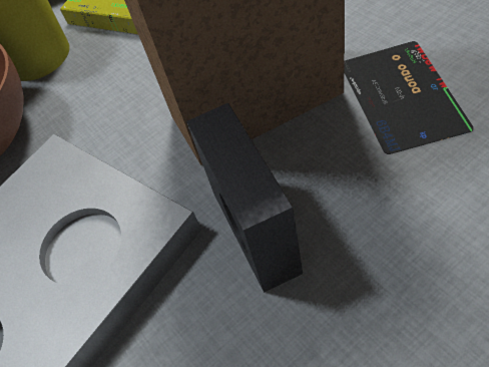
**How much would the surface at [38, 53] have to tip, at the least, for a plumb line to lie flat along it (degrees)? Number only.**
2

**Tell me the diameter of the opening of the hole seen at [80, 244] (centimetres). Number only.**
4.9

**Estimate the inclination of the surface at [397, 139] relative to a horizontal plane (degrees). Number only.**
0

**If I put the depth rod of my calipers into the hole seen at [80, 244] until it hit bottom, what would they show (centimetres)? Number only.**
0.7

